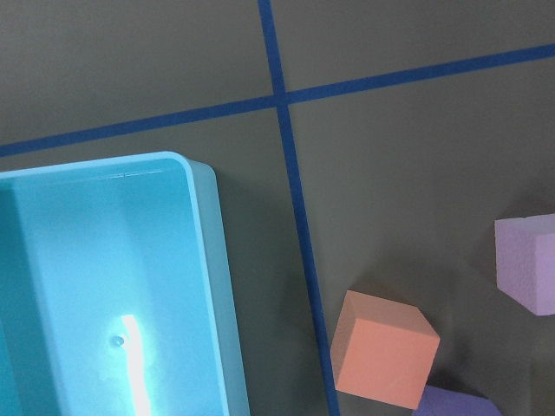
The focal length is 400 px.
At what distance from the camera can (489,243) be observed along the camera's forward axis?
1.111 ft

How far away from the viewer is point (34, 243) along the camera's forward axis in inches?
14.20

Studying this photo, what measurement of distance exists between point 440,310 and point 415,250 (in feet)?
0.19

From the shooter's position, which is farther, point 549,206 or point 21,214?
point 21,214

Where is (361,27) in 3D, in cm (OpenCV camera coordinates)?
(6.7, -14.6, 32.1)

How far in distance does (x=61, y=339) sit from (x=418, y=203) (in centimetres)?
34.4

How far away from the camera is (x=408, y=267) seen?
346mm

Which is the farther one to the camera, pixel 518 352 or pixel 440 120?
pixel 518 352

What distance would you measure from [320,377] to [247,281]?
0.11 metres

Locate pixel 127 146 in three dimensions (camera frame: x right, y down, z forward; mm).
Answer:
(-129, -55, 348)

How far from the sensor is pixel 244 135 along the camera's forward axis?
0.34 meters

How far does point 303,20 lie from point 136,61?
14.3 cm

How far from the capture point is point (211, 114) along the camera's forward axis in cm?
33.9

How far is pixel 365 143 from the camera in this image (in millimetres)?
334

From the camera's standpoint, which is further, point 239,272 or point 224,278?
point 239,272

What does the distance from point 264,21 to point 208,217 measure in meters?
0.17

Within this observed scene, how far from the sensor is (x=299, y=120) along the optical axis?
335 millimetres

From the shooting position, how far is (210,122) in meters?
0.34

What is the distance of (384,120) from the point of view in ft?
1.08

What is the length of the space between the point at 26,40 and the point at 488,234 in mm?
424

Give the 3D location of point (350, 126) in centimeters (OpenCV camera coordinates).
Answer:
(6.1, -6.9, 33.3)
